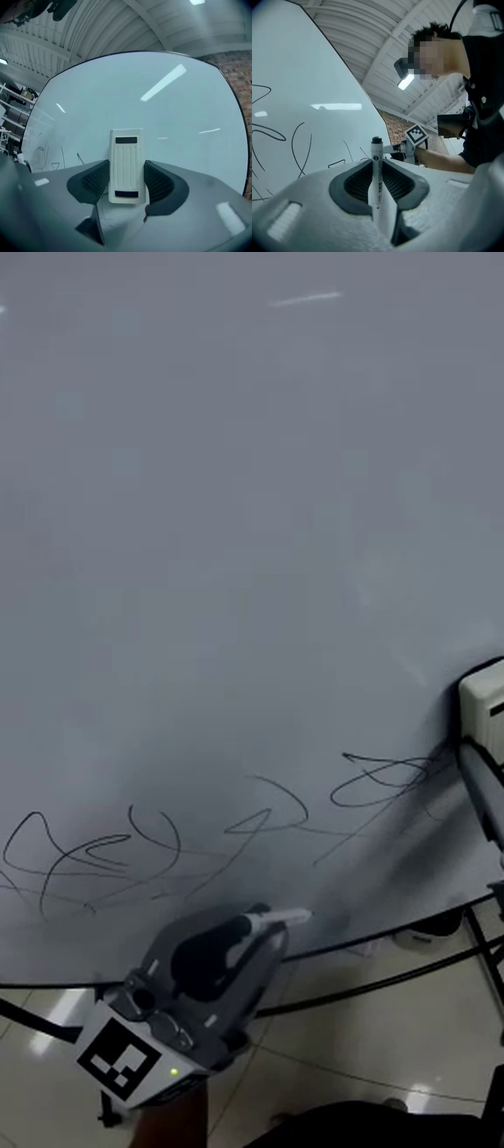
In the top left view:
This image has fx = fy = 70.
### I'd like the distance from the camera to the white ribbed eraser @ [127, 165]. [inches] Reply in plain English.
Maybe 3.7 in.

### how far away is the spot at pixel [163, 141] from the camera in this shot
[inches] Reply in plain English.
I'd say 4.9 in.

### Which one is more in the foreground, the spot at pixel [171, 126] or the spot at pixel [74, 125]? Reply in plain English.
The spot at pixel [171, 126].

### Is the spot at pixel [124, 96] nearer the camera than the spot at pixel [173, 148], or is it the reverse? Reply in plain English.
The spot at pixel [173, 148] is closer to the camera.

